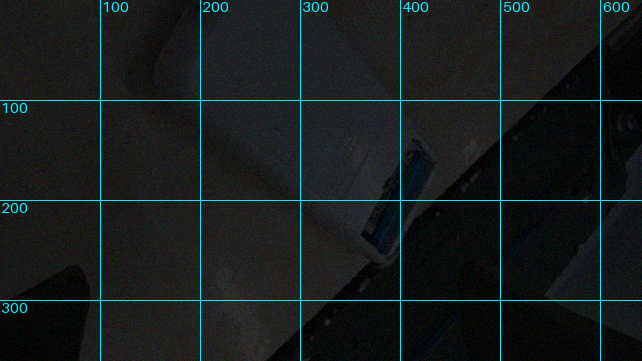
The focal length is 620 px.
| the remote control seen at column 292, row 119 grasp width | 5 cm |
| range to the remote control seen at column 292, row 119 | 20 cm |
